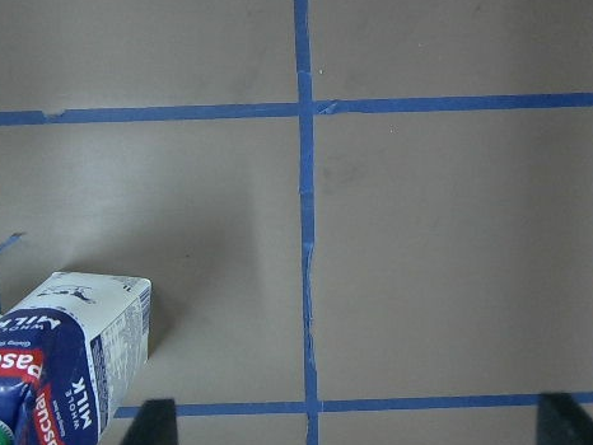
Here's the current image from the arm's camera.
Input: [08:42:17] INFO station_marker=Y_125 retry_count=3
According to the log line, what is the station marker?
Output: The station marker is Y_125.
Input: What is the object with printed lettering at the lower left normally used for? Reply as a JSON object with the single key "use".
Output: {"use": "holding and pouring milk"}
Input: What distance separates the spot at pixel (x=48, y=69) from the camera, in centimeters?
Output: 42.0 centimeters
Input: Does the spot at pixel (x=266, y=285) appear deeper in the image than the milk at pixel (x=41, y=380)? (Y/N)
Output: Y
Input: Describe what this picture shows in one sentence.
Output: A blue and white milk carton lies at the lower left of a plain greyish-brown surface marked with crossing lines of blue tape, with two dark gripper tips at the bottom edge.
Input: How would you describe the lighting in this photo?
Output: Dim, with soft shadows
